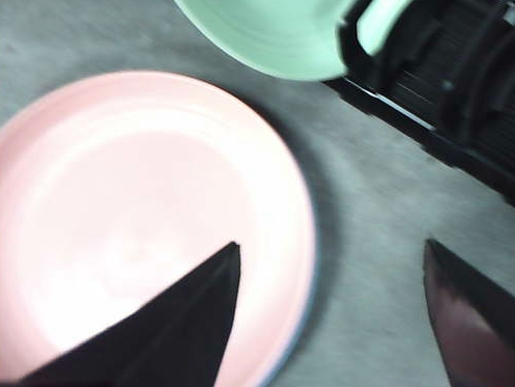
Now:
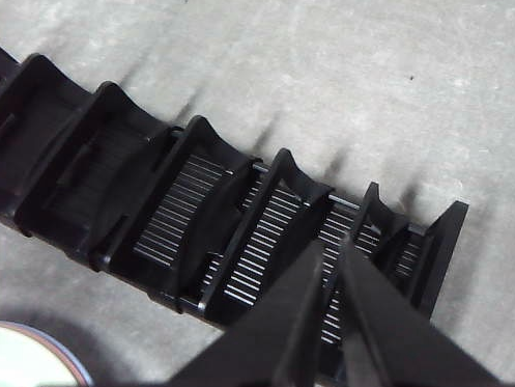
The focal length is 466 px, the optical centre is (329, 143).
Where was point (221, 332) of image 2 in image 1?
[404, 137]
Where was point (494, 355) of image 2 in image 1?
out of view
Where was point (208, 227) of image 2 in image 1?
[410, 33]
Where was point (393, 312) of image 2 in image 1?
on the gripper
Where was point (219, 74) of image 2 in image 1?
out of view
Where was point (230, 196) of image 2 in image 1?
[435, 6]
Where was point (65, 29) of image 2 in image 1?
out of view
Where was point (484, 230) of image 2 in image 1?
out of view
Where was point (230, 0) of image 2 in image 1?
out of view
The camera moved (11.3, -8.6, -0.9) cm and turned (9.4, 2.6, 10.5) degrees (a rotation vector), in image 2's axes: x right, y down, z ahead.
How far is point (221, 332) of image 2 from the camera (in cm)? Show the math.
Match in image 1: (404, 137)
Lens distortion: small
Without the rotation = (404, 137) rotated by (-9.4, -2.6, -10.5) degrees = (388, 202)
Shift in x = 388 - 221 = 167 px
Pixels from centre = 388 - 329 = 59 px
Depth = (focal length * move right - pixels from centre * move ahead) / shift = (466 * 11.3 - 59 * (-0.9)) / 167 = (5265.8 - (-53.1)) / 167 = 5318.9 / 167 = 31.8 cm
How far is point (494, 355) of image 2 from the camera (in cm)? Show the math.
Match in image 1: out of view, so can't triangulate
Depth by eye ≈ 29.4 cm
